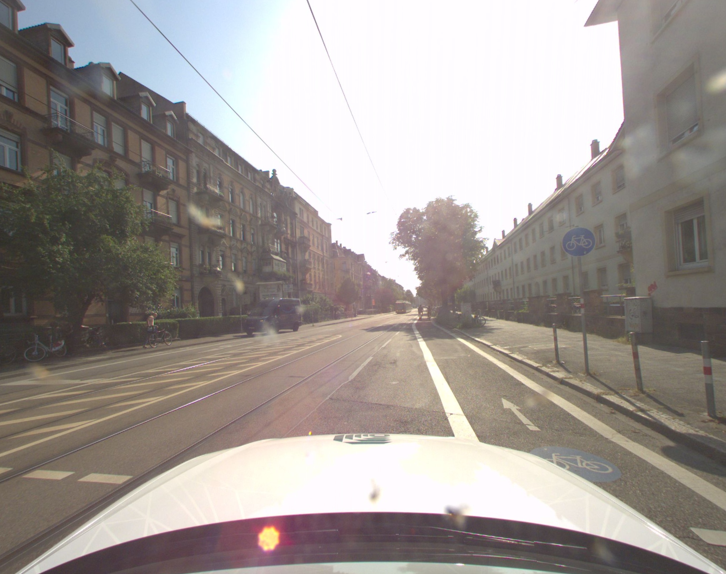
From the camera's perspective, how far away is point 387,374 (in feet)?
25.1

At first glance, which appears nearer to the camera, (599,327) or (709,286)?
(709,286)

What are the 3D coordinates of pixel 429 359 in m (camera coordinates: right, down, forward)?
(1.82, 2.01, 9.53)

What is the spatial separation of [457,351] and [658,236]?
6105 millimetres

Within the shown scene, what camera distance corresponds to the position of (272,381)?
24.2 feet

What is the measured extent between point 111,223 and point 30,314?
20.9 ft

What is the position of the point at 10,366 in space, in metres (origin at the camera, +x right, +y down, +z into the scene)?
(-12.33, 2.74, 11.67)

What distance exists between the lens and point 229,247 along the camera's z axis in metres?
36.1

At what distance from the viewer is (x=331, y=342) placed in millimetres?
15837

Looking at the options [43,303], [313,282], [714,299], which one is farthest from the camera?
[313,282]

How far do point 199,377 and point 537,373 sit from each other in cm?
795

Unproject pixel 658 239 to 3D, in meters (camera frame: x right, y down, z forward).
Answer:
(7.87, -1.23, 9.42)

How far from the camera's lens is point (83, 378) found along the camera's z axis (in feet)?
28.9

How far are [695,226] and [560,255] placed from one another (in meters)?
25.6

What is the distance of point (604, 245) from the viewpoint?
79.2ft

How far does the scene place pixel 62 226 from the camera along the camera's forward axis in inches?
564

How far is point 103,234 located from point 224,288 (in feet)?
63.9

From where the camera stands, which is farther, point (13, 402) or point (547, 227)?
point (547, 227)

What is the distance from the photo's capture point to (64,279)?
544 inches

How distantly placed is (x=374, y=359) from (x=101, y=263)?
41.8 ft

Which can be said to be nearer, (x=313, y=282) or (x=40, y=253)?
(x=40, y=253)

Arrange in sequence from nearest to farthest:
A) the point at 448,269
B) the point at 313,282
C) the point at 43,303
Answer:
the point at 43,303, the point at 448,269, the point at 313,282

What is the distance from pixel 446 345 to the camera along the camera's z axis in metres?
12.3
